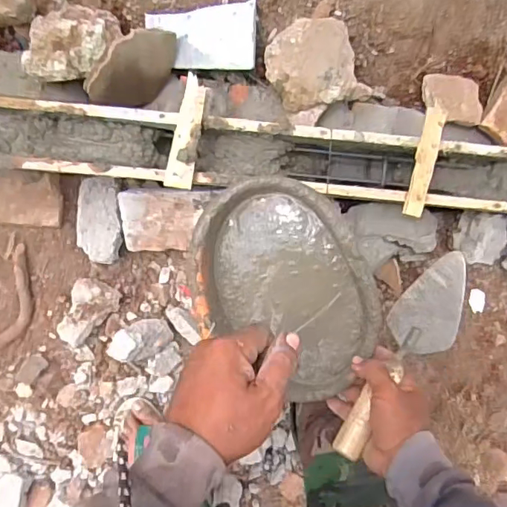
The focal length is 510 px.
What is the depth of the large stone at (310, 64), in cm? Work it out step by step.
Edges: (307, 18), (307, 109)
Actual span ≈ 16.8 cm
Apparent span = 109 - 18 = 91 px
Depth = focal length · actual span / apparent span = 510 · 16.8 / 91 = 94.2 cm
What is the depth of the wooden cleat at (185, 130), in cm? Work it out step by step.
Edges: (194, 74), (175, 188)
Actual span ≈ 17.9 cm
Apparent span = √((194 - 175)² + (188 - 74)²) = 116 px
Depth = focal length · actual span / apparent span = 510 · 17.9 / 116 = 78.7 cm
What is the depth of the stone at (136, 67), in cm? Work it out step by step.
Edges: (163, 30), (108, 105)
Actual span ≈ 16.2 cm
Apparent span = √((163 - 108)² + (105 - 30)²) = 93 px
Depth = focal length · actual span / apparent span = 510 · 16.2 / 93 = 88.8 cm
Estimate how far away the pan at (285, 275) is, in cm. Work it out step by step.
Edges: (291, 179), (291, 402)
Actual span ≈ 27.2 cm
Apparent span = 402 - 179 = 223 px
Depth = focal length · actual span / apparent span = 510 · 27.2 / 223 = 62.2 cm
